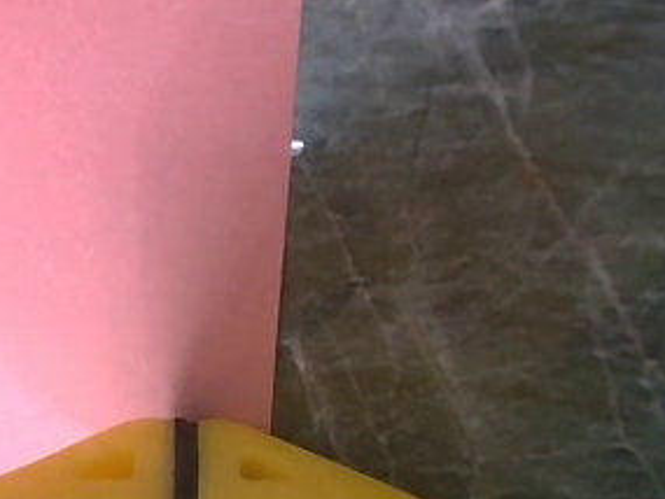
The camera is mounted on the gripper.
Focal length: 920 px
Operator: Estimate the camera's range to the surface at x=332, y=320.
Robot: 8.1 cm
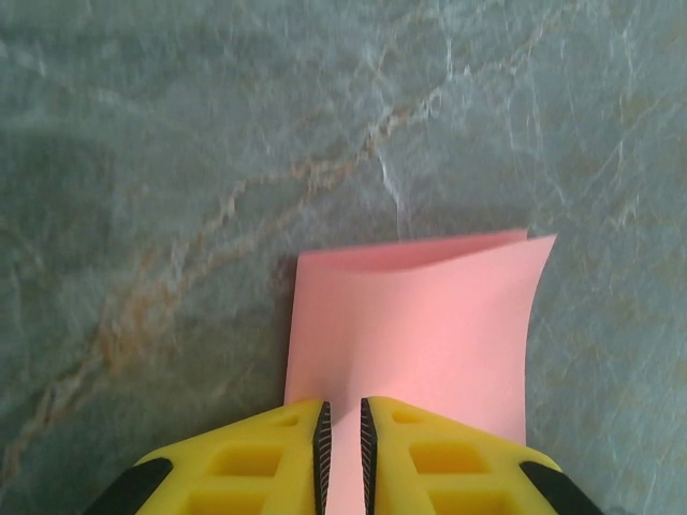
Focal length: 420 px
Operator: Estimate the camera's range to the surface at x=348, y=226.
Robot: 9.5 cm
